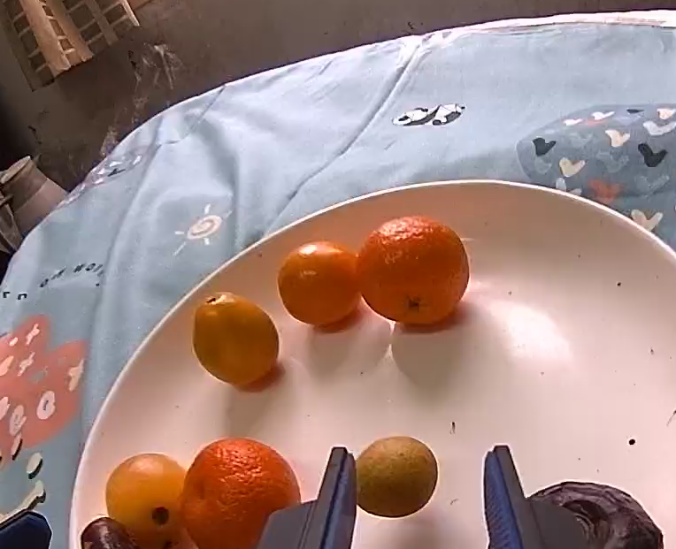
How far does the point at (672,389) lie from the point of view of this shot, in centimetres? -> Relative to the camera, the point at (672,389) sits at a depth of 15.2 centimetres.
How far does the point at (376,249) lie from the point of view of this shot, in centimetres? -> Relative to the camera, the point at (376,249) sits at a depth of 21.7 centimetres.
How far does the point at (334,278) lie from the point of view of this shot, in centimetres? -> Relative to the camera, the point at (334,278) sits at a depth of 23.6 centimetres.
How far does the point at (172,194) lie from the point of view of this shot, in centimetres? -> Relative to the camera, the point at (172,194) sits at a depth of 42.9 centimetres.
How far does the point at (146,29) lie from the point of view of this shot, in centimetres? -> Relative to the camera, the point at (146,29) sits at a depth of 107.0 centimetres.
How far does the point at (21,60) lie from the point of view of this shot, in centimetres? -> Relative to the camera, the point at (21,60) sits at a depth of 98.3 centimetres.
